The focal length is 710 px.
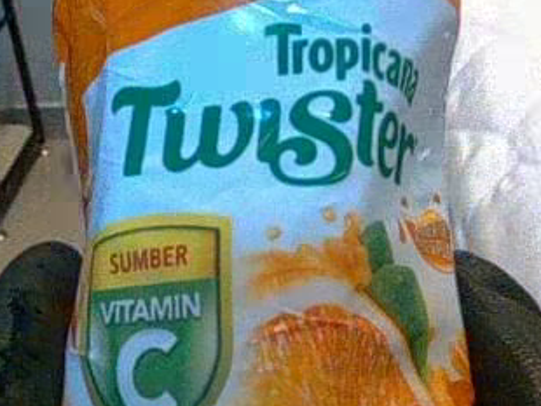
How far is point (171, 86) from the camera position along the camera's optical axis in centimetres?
7.1

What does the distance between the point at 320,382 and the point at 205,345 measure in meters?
0.011

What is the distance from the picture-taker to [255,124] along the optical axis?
0.070 metres

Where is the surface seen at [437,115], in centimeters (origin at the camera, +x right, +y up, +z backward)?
(1.9, 1.0, -8.4)

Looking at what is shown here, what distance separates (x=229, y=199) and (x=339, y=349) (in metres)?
0.017

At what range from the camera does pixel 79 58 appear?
78mm

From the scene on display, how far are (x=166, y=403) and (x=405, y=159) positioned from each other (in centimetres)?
3.5

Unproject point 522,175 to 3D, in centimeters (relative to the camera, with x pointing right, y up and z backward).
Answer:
(17.3, 1.9, -51.5)

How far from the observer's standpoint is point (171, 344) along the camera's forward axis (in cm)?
6.5

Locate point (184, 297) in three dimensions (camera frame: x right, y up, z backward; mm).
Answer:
(-8, -9, -66)

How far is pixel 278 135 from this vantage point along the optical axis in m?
0.070

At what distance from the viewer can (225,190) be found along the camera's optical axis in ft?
0.225

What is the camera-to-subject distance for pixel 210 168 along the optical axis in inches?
2.72

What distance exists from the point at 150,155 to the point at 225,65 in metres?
0.012

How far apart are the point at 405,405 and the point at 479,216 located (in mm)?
474

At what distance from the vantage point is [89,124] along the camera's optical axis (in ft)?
0.248

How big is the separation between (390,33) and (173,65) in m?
0.023

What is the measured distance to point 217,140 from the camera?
70 millimetres
